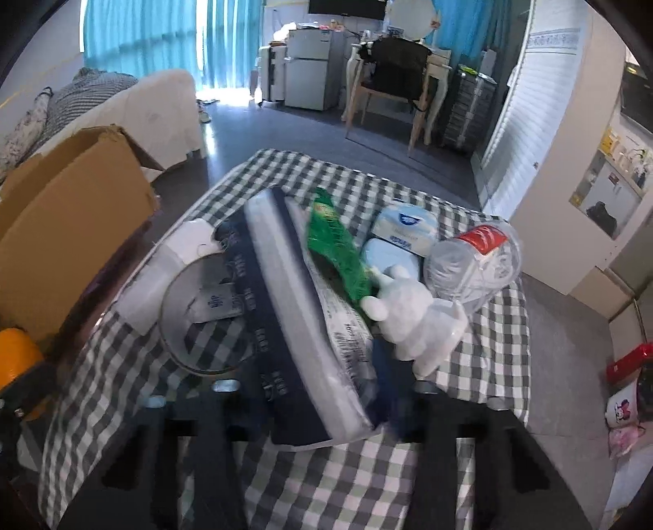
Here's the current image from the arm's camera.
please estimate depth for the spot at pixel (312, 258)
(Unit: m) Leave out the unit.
0.111
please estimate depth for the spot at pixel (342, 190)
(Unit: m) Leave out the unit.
0.280
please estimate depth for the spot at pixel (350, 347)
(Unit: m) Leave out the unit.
0.096
